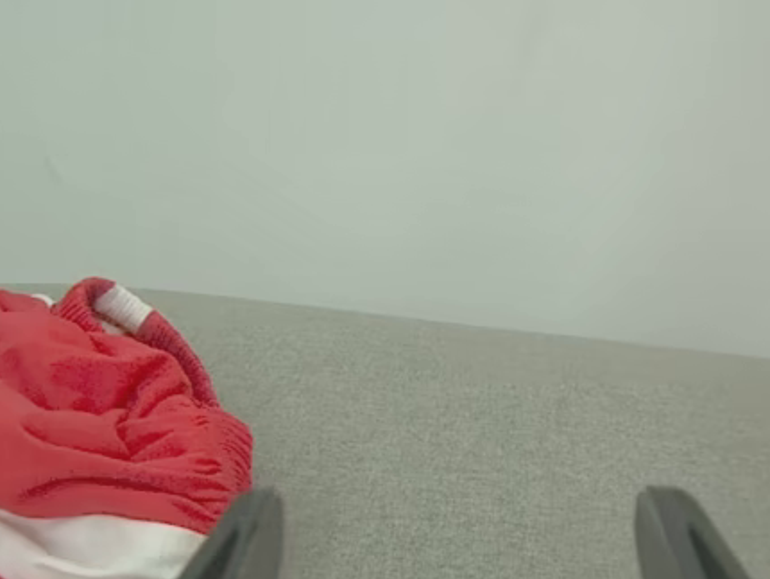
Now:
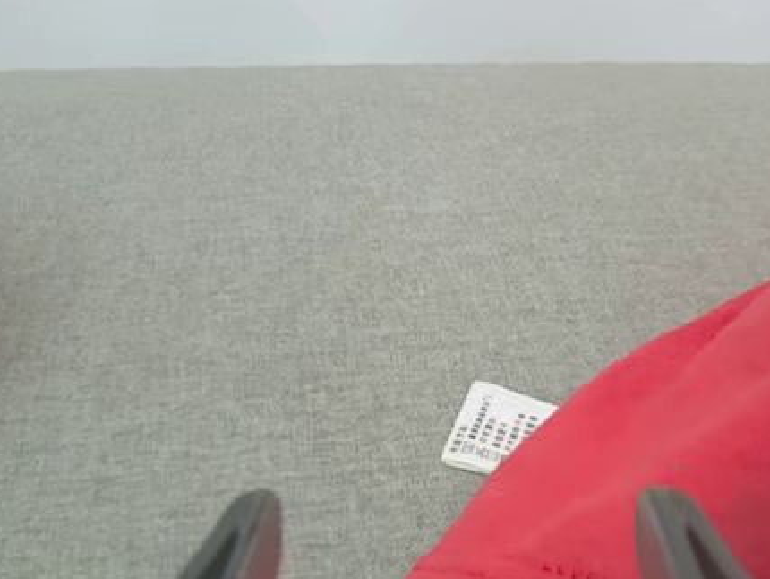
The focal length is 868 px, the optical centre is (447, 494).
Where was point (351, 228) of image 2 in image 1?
[564, 521]
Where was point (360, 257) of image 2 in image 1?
[570, 552]
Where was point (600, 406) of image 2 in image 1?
out of view
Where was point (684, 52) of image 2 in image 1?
out of view
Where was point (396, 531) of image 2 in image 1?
out of view
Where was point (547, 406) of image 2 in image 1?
out of view
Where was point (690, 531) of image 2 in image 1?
on the gripper
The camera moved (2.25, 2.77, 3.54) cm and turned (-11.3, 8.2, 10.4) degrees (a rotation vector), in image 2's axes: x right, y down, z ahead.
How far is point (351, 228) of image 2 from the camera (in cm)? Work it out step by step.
Same point in image 1: (564, 521)
Lens distortion: small
With the camera's turn undone = (564, 521) rotated by (11.3, -8.2, -10.4) degrees = (427, 339)
Disparity in y = 339 − 228 = 111 px
Pixels from centre = 339 − 494 = -155 px
Depth = (focal length × move down − pixels from centre × move ahead) ÷ disparity = (868 × 2.77 − (-155) × 3.54) ÷ 111 = (2404.36 − (-548.7)) ÷ 111 = 2953.06 ÷ 111 = 26.6 cm
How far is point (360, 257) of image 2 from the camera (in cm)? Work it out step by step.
Same point in image 1: (570, 552)
Lens distortion: small
With the camera's turn undone = (570, 552) rotated by (11.3, -8.2, -10.4) degrees = (439, 369)
Disparity in y = 369 − 257 = 112 px
Pixels from centre = 369 − 494 = -125 px
Depth = (focal length × move down − pixels from centre × move ahead) ÷ disparity = (868 × 2.77 − (-125) × 3.54) ÷ 112 = (2404.36 − (-442.5)) ÷ 112 = 2846.86 ÷ 112 = 25.4 cm
